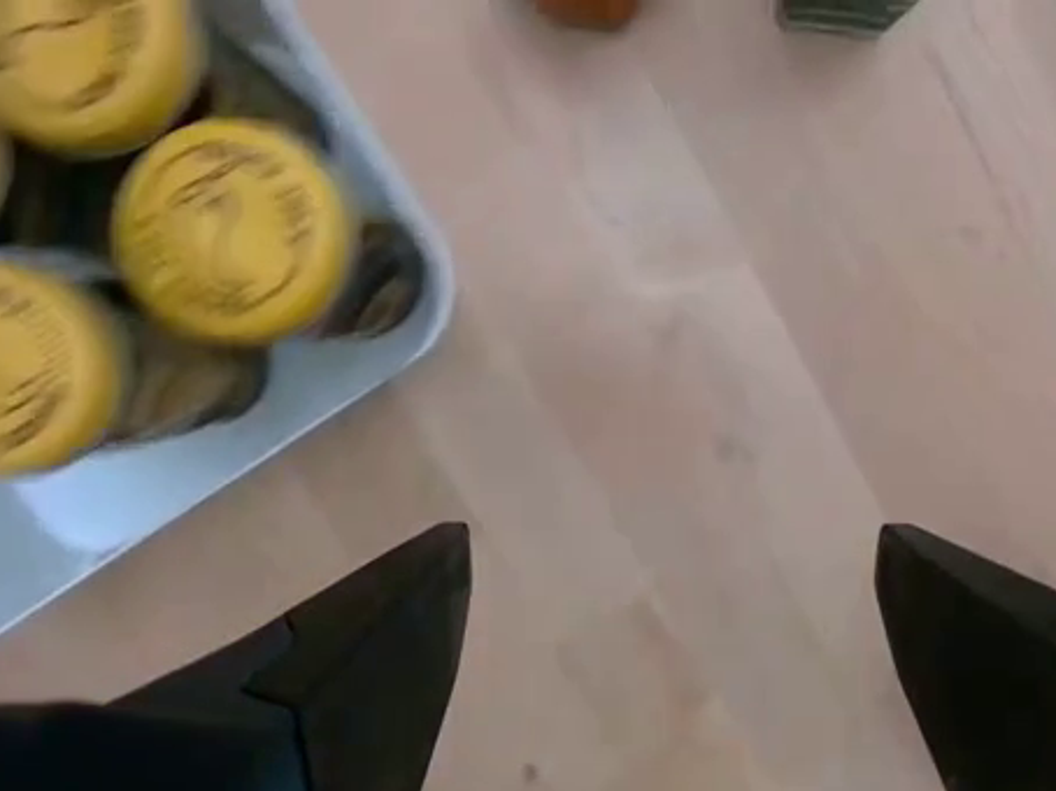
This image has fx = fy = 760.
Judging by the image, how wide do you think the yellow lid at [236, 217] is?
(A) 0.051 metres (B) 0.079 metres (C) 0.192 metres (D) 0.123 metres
(A)
